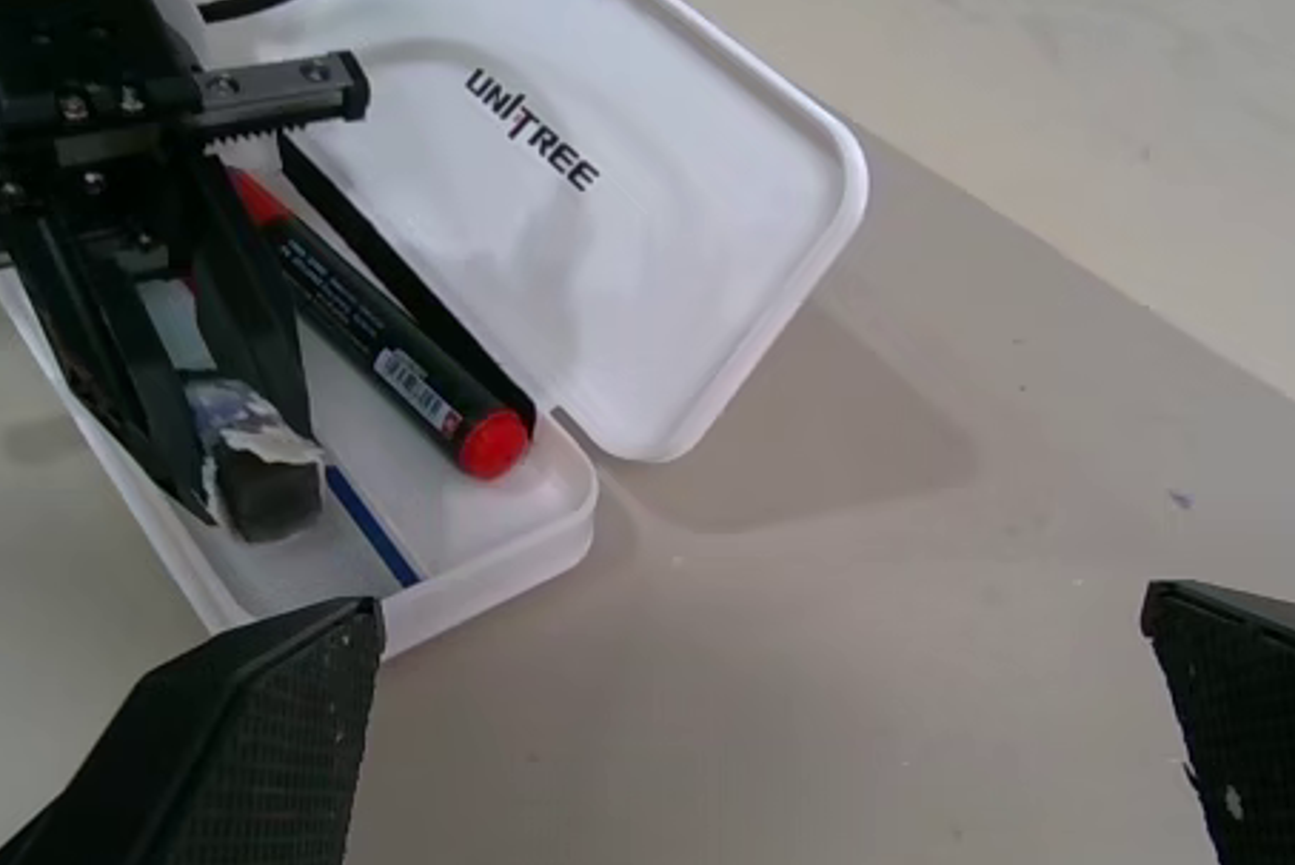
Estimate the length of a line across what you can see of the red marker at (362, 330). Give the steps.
Physical span ≈ 1.7 cm
Opposite edges: (342, 351), (392, 300)
Span in pixels = √((392 − 342)² + (351 − 300)²) = 71 px
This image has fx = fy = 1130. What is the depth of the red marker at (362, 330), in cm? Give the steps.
Distance from the camera = focal length × physical span / span in pixels = 1130 × 1.7 / 71 = 27.1 cm
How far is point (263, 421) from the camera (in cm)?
21.7
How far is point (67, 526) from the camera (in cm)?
23.3
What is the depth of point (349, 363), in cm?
27.4
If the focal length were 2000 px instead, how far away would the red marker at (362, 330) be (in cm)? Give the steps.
Distance from the camera = focal length × physical span / span in pixels = 2000 × 1.7 / 71 = 47.9 cm
